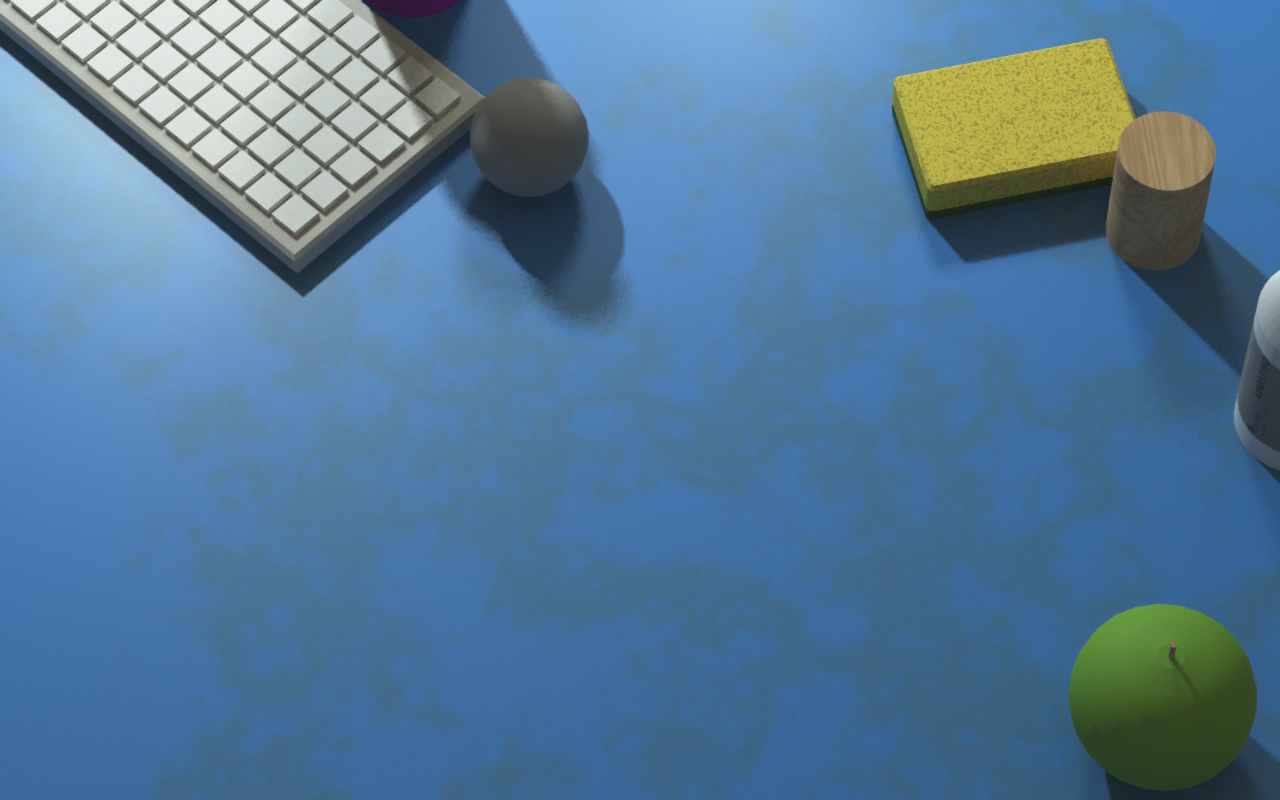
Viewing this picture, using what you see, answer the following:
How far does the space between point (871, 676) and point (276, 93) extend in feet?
1.380

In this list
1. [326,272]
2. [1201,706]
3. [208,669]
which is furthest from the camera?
[326,272]

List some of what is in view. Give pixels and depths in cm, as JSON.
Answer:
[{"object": "sponge", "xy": [1012, 127], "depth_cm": 171.5}]

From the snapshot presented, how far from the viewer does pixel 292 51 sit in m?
1.765

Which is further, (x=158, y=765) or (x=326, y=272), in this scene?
(x=326, y=272)

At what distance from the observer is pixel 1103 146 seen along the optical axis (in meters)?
1.708

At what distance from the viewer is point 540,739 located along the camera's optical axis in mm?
1577

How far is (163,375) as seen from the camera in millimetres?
1683

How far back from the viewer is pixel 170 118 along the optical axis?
1745 millimetres

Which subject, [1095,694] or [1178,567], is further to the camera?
[1178,567]

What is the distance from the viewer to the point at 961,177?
66.95 inches

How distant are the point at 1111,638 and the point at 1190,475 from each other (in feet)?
0.476

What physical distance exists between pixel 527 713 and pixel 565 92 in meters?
0.311

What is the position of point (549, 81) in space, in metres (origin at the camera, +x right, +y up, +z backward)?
(-0.043, 0.152, -1.713)

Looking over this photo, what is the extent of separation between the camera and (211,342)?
66.62 inches

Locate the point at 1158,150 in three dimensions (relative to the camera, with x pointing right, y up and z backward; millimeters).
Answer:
(240, 115, -1658)

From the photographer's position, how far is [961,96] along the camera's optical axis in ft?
5.662

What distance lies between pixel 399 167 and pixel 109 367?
0.557 ft
